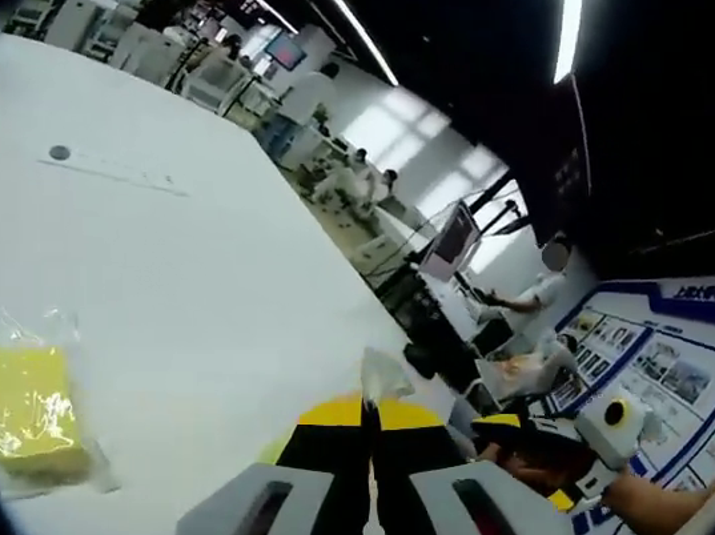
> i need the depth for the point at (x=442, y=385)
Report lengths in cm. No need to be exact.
Estimated at 62 cm.
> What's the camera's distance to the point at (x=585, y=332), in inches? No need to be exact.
It's about 98 in away.
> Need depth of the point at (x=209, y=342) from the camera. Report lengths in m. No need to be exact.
0.26 m from the camera.
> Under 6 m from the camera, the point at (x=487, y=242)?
Yes.
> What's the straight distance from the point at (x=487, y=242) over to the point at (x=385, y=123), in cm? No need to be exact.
approx 300 cm
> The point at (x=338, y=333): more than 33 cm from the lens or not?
Yes.
